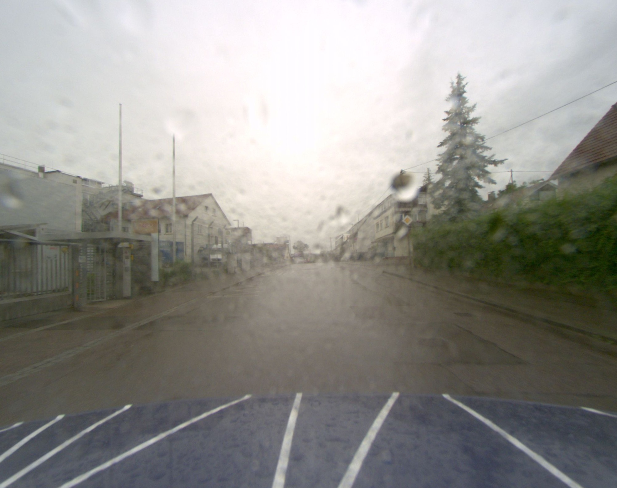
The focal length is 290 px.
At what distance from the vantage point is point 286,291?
11880mm

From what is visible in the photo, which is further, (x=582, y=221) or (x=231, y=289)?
(x=231, y=289)

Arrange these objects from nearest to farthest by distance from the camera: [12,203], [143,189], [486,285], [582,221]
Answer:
[582,221] → [486,285] → [12,203] → [143,189]

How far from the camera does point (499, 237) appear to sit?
9.67 metres

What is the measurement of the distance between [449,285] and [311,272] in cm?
1178

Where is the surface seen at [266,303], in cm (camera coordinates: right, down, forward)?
(-140, 194, 923)

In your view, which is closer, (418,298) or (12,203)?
(418,298)

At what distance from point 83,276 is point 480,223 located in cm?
1434

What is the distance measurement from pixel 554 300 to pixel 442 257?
679 centimetres

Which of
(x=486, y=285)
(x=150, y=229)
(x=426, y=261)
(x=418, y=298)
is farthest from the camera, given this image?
(x=426, y=261)

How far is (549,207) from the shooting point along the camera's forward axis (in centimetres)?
779

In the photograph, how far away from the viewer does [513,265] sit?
935 cm

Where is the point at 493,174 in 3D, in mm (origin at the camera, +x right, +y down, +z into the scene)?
(10478, -3936, 16711)

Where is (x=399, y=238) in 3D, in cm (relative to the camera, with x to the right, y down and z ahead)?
(1136, -58, 3620)

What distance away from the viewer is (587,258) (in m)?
6.83

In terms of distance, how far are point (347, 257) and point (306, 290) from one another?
2057 inches

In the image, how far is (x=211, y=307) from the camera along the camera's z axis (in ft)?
29.6

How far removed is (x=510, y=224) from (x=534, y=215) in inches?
35.3

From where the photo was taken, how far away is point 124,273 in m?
10.6

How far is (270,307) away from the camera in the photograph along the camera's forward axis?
8.46 meters

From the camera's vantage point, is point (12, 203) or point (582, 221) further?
point (12, 203)

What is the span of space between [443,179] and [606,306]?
457 inches

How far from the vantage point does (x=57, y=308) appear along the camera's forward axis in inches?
322
